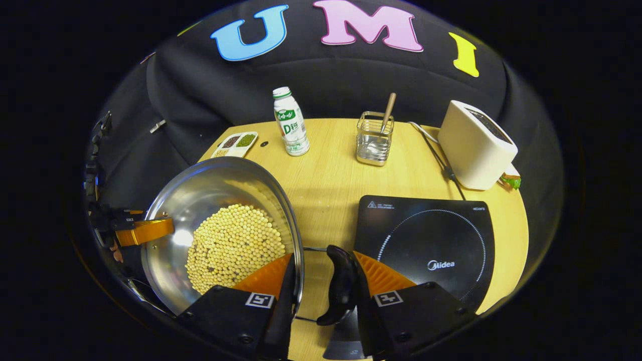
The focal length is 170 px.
Judging by eye, the spot at (383, 132) is 29.2 cm from the camera.
Judging by eye, the spot at (435, 220) is 19.8 cm from the camera.
Depth comparison of the spot at (364, 161) and the pot at (210, 181): the farther is the spot at (364, 161).
Taking depth into account, the spot at (435, 220) and the pot at (210, 181) are 35.1 cm apart.
The spot at (409, 174) has a depth from the camera of 33.2 cm.
Between the spot at (405, 281) and the spot at (456, 170), the one closer to the camera is the spot at (405, 281).
Looking through the camera, the spot at (280, 88) is about 26.8 cm away.
